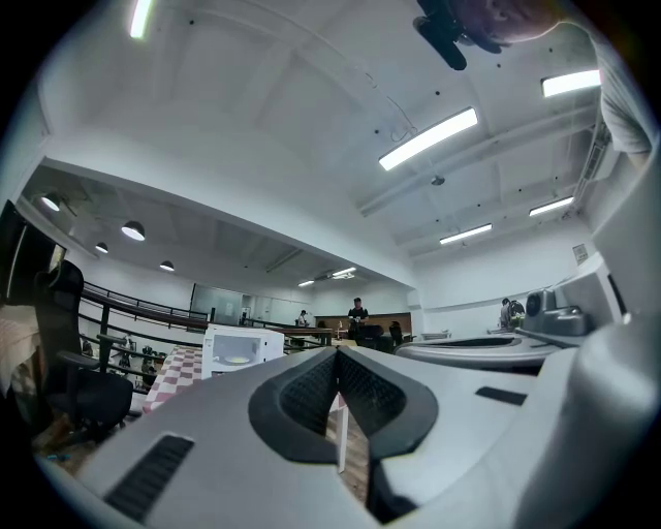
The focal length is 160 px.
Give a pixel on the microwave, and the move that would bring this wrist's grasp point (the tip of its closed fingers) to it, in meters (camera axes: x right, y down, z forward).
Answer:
(239, 347), offset (-0.657, 0.502, 0.810)

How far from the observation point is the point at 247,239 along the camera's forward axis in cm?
464.9

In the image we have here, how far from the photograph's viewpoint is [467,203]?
2.78 m

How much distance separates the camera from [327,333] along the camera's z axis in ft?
7.01

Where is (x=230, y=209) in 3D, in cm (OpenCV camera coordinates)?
(-118.2, -68.1, 156.4)

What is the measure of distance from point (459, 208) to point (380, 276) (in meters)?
2.54

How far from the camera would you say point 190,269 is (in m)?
4.68

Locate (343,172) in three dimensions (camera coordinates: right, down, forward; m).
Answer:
(0.201, -1.811, 2.675)

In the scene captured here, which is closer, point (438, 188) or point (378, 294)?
point (438, 188)

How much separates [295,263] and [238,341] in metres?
5.38

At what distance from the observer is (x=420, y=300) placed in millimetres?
4571

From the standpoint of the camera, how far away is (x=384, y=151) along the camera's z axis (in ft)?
7.23

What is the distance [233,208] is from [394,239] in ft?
13.00

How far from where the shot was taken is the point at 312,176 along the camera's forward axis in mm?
2610

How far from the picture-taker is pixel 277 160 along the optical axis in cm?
216.2

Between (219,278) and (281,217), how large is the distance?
202.22 inches

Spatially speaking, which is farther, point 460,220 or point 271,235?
point 460,220

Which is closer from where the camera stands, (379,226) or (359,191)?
(359,191)
